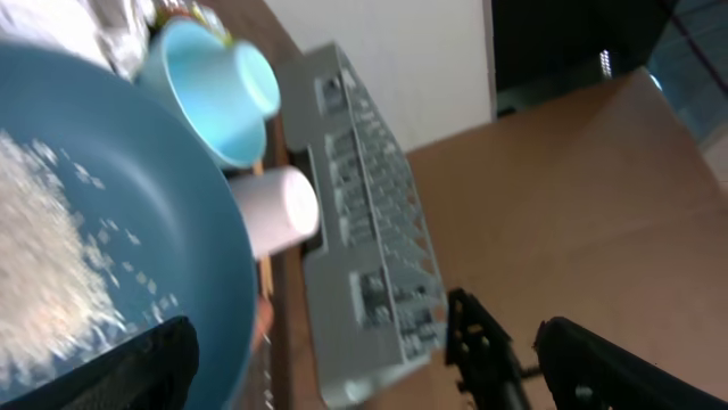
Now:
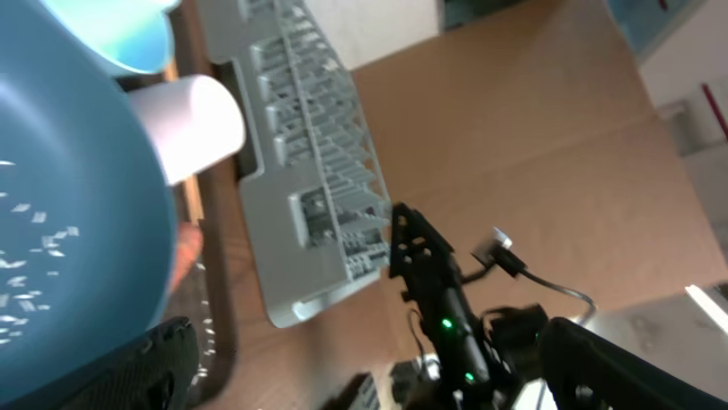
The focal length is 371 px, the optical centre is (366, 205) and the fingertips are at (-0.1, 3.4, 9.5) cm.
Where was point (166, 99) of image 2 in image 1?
[261, 191]
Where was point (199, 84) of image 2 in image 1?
[289, 177]
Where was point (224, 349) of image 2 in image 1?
out of view
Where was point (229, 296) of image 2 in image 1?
[289, 371]
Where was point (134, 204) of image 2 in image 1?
[225, 278]
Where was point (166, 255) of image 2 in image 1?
[250, 317]
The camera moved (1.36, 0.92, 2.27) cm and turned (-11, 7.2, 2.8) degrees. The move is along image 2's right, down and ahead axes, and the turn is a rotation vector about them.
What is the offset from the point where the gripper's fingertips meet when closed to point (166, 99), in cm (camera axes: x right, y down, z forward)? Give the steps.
Match in image 1: (261, 191)
Lens distortion: small
With the camera's turn undone = (261, 191) rotated by (11, -7.2, -2.8) degrees = (202, 123)
Parallax in x = 202 - 166 = 36 px
Pixels from centre = 202 - 366 = -164 px
Depth = (focal length × move right - pixels from centre × move ahead) / parallax = (371 × 1.36 - (-164) × 2.27) / 36 = (504.56 - (-372.28)) / 36 = 876.84 / 36 = 24.4 cm
Right of the camera = (x - centre x) × depth / focal length = (166 - 366) × 24.4 / 371 = -13.2 cm
Down from the camera = (y - centre y) × depth / focal length = (99 - 205) × 24.4 / 371 = -7.0 cm
From the fingertips = (right, down, depth) - fingertips = (-13.2, -7.0, 24.4) - (-0.1, 3.4, 9.5) = (-13.1, -10.4, 14.9) cm
Between the fingers? no
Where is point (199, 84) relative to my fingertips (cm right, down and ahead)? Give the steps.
Match in image 1: (289, 177)
Lens distortion: small
With the camera's turn undone = (289, 177) rotated by (11, -7.2, -2.8) degrees = (232, 106)
Parallax in x = 232 - 199 = 33 px
Pixels from centre = 232 - 366 = -134 px
Depth = (focal length × move right - pixels from centre × move ahead) / parallax = (371 × 1.36 - (-134) × 2.27) / 33 = (504.56 - (-304.18)) / 33 = 808.74 / 33 = 24.5 cm
Right of the camera = (x - centre x) × depth / focal length = (199 - 366) × 24.5 / 371 = -11.0 cm
Down from the camera = (y - centre y) × depth / focal length = (84 - 205) × 24.5 / 371 = -8.0 cm
From the fingertips = (right, down, depth) - fingertips = (-11.0, -8.0, 24.5) - (-0.1, 3.4, 9.5) = (-10.9, -11.4, 15.0) cm
Between the fingers? no
